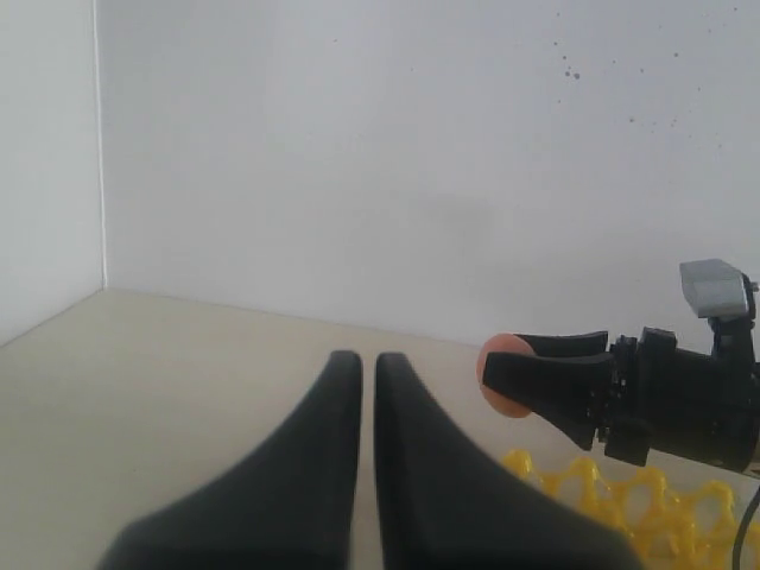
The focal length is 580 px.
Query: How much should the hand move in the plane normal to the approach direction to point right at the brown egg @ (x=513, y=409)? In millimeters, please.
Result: It's 82 mm to the right and 143 mm down in the gripper's frame.
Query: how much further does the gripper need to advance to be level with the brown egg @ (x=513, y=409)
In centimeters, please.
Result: Approx. 20.7 cm.
